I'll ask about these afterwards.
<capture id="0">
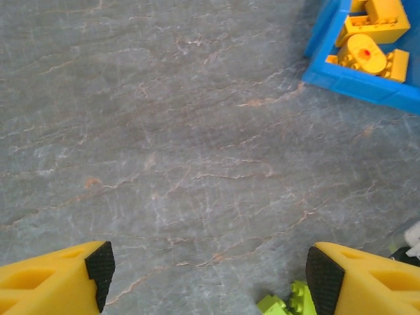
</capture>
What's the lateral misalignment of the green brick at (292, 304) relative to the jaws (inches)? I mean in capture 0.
right: 3.6 inches
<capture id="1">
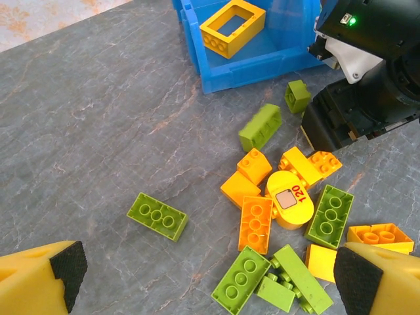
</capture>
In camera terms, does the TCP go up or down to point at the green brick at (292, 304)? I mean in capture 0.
down
